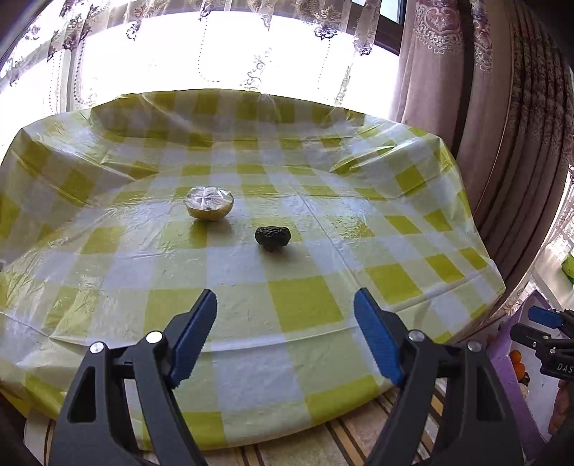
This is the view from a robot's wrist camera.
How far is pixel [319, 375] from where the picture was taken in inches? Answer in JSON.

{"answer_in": 5.4}

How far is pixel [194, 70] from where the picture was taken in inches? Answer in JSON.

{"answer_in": 16.3}

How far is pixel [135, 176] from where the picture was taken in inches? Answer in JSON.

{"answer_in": 13.8}

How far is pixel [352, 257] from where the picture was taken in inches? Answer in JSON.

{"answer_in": 10.0}

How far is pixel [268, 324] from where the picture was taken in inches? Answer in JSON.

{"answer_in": 6.6}

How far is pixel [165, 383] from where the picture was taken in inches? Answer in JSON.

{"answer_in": 1.9}

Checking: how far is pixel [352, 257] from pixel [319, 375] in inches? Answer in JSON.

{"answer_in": 5.9}

